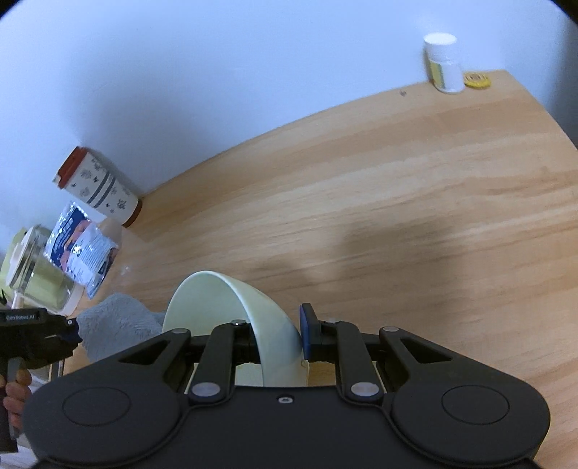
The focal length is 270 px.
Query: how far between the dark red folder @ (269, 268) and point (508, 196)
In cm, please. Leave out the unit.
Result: can't see any dark red folder
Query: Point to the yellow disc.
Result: (476, 80)
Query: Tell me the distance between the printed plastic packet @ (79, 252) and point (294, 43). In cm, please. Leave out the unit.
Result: 48.6
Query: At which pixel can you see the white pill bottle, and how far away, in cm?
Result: (444, 64), 20.1cm
